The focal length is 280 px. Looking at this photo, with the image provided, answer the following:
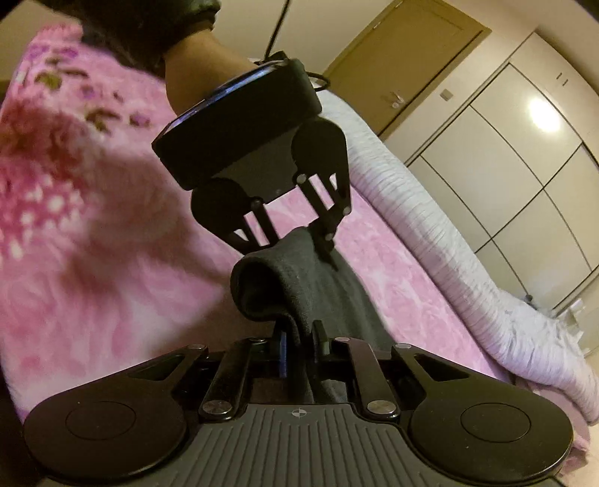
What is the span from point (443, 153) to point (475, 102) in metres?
0.479

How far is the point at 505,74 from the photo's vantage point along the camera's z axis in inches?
49.49

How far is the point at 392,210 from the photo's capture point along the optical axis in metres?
0.698

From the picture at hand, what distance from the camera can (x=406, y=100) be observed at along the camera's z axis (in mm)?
1652

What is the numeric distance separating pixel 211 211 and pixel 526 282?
7.023 ft

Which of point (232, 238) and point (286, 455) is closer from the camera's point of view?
point (286, 455)

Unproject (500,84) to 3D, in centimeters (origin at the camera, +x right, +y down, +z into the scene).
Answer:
(142.1, -124.3, 130.6)

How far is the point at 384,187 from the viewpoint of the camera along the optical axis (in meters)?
0.711

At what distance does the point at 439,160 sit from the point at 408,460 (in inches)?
80.16

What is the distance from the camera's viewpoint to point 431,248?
0.667m

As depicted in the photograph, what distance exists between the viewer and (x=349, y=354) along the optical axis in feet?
0.284

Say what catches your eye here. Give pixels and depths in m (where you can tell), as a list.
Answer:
- dark sleeve [124, 26]
- ribbed bedspread [430, 224]: 0.692 m
- brown door [404, 63]: 1.564 m

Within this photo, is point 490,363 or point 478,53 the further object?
point 478,53

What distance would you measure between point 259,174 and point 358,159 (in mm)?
632

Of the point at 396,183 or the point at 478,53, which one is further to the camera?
the point at 478,53

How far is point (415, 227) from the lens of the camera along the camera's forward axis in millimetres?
682

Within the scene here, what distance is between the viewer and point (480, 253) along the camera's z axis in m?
1.676

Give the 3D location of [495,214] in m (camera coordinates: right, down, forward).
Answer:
(1.334, -0.310, 1.566)
